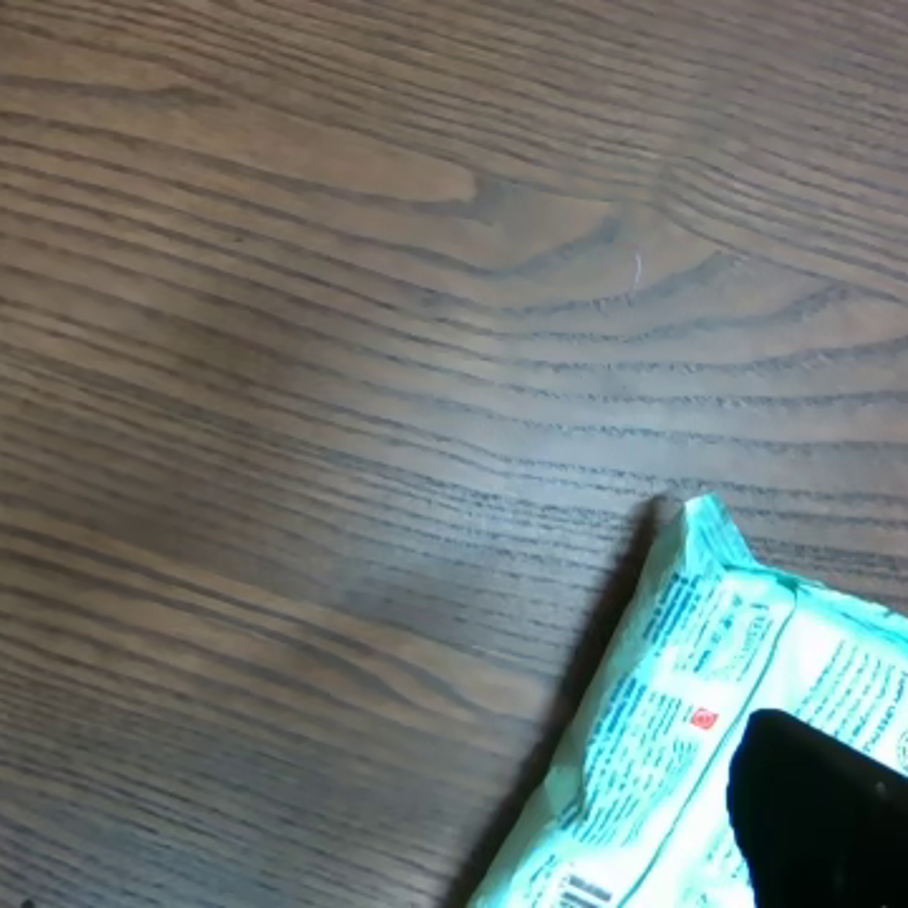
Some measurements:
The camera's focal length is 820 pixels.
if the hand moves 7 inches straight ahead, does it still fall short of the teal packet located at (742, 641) No.
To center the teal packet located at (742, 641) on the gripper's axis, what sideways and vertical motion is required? 9.2 centimeters to the right; 4.5 centimeters down.
